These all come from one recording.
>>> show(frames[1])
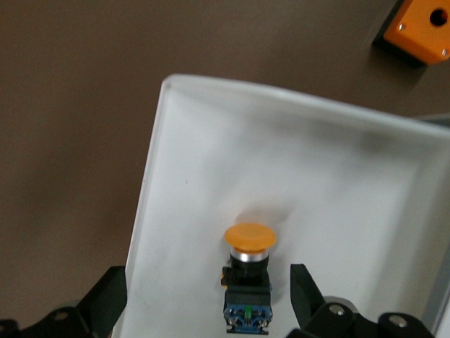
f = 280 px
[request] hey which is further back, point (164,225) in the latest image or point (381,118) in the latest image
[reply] Point (164,225) in the latest image.
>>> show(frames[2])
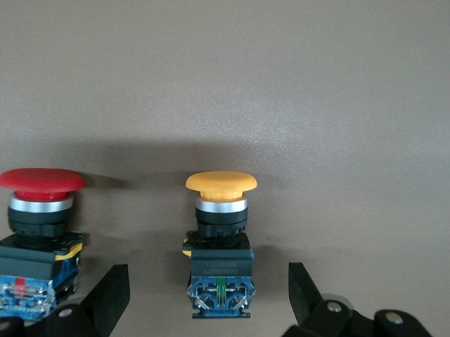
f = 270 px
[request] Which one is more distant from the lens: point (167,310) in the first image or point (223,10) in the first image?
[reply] Point (223,10) in the first image.
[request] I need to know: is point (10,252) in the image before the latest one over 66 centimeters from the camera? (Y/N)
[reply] N.
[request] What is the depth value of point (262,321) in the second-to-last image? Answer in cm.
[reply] 21.9 centimeters.
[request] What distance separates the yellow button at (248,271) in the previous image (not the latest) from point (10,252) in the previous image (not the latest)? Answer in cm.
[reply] 45.9 centimeters.
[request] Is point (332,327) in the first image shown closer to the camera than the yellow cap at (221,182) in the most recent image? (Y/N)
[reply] Y.
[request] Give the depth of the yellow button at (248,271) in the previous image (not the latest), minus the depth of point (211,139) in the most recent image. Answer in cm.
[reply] 5.3 centimeters.
